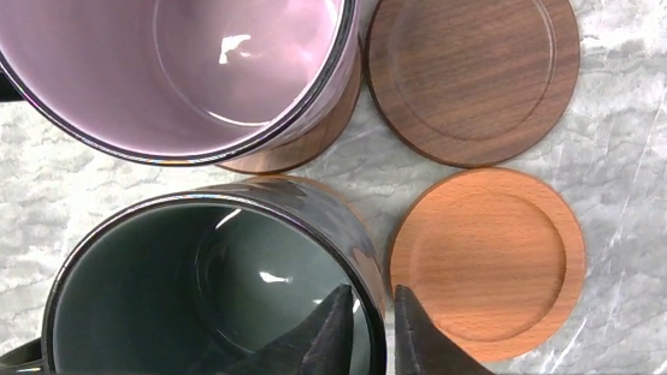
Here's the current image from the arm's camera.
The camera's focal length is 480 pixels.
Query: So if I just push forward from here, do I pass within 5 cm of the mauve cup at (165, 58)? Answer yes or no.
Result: No.
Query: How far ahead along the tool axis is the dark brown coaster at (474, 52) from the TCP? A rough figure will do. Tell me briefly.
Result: 10 cm from the fingertips.
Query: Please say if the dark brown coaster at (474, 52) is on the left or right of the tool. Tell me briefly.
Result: It's right for the dark brown coaster at (474, 52).
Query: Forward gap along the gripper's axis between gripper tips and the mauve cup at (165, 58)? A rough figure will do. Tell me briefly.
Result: 9 cm forward.
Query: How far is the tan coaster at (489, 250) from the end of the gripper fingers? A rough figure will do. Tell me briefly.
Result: I estimate 8 cm.
